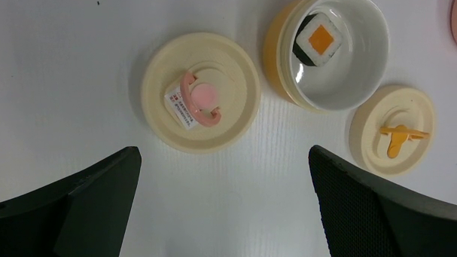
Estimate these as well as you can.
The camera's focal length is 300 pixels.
Prompt: When a scanner sweeps this picture from top to bottom, does it reach the pink handle at (190, 100) later than the sushi roll at (320, 40)?
Response: Yes

Prompt: Is the pixel column number of the orange handle at (394, 131) lower than that of the image's centre column?
Response: No

Prompt: Turned a quarter turn counterclockwise, would the orange handle at (394, 131) sit above the sushi roll at (320, 40) in the picture?
Response: Yes

Prompt: Reading the photo row by row from the bottom, which of the sushi roll at (320, 40) or the orange handle at (394, 131) would you reach first?
Response: The orange handle

Prompt: If you numbered the sushi roll at (320, 40) and the pink handle at (190, 100) from right to left, which would get number 1: the pink handle at (190, 100) or the sushi roll at (320, 40)?
Response: The sushi roll

